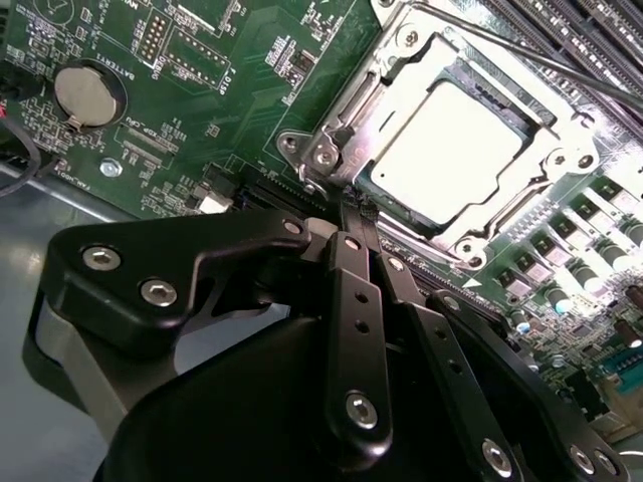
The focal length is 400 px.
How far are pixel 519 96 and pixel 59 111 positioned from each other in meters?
0.159

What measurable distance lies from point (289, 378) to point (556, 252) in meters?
0.136

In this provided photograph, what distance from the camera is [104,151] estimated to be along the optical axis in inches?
5.85

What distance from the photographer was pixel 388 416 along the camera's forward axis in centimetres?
6.5

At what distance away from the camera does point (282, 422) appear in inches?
2.52

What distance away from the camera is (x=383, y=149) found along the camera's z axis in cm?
13.8

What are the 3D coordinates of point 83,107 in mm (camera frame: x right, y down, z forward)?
(-81, -45, 134)

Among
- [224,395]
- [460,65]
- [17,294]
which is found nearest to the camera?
[224,395]

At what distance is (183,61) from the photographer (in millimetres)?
131

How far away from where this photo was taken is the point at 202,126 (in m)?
0.143

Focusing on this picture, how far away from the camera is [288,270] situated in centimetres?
10.9

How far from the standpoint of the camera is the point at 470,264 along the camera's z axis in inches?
6.80

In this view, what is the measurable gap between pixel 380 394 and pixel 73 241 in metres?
0.061

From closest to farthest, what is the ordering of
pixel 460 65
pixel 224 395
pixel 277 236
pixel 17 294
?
pixel 224 395 < pixel 277 236 < pixel 460 65 < pixel 17 294

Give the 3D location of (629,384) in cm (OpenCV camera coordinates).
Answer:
(15.7, 7.4, 19.9)

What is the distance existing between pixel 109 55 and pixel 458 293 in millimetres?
165

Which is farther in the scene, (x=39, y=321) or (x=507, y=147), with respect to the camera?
(x=507, y=147)

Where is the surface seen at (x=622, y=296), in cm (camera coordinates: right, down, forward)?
(14.0, 2.7, 18.2)

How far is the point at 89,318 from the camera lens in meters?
0.068

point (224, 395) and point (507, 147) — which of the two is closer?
point (224, 395)

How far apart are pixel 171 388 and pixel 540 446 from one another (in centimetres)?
7.4

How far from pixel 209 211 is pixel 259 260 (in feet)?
0.151

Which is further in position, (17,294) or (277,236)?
(17,294)
